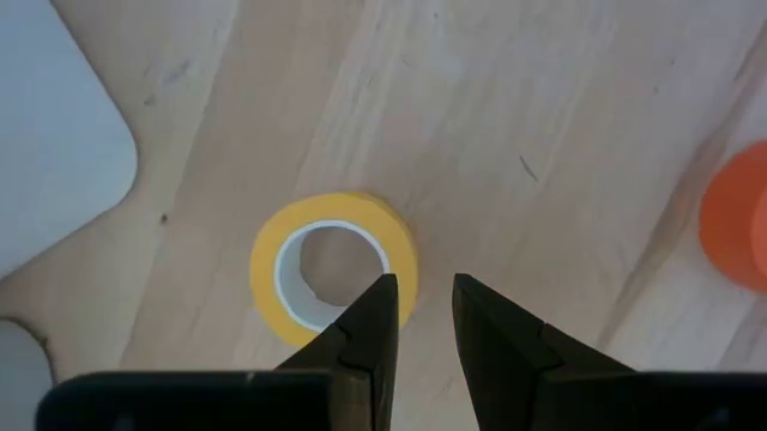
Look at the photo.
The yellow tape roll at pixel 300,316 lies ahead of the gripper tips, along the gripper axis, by 0.024 meters.
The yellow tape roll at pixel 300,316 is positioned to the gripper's left.
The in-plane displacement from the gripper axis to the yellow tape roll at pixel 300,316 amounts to 0.042 meters to the left and 0.026 meters down.
